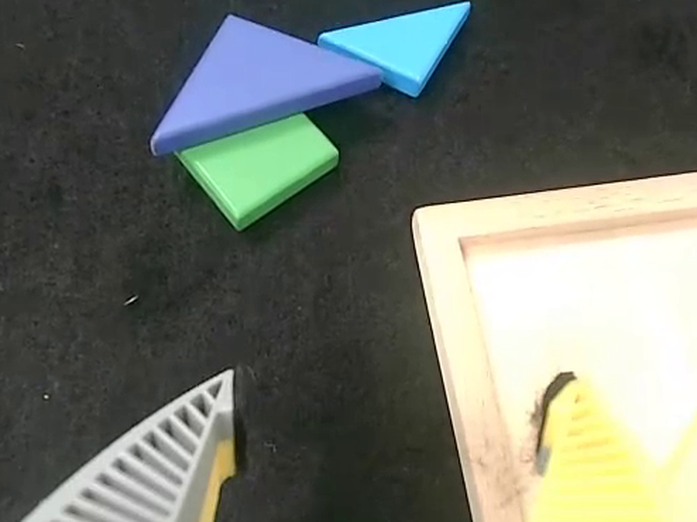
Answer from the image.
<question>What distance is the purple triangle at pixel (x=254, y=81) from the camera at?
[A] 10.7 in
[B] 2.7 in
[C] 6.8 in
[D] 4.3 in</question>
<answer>[C] 6.8 in</answer>
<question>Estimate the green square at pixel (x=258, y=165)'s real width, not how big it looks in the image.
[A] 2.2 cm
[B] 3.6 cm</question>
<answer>[A] 2.2 cm</answer>
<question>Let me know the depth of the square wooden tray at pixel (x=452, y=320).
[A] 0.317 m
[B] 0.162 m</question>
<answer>[B] 0.162 m</answer>
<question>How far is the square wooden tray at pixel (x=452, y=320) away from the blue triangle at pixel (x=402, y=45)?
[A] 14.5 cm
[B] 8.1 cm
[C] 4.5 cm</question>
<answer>[B] 8.1 cm</answer>
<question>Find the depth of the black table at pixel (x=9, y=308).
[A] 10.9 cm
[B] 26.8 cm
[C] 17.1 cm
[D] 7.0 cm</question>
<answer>[C] 17.1 cm</answer>
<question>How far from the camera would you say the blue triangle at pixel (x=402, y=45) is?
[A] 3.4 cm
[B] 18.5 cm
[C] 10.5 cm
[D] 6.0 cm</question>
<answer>[B] 18.5 cm</answer>
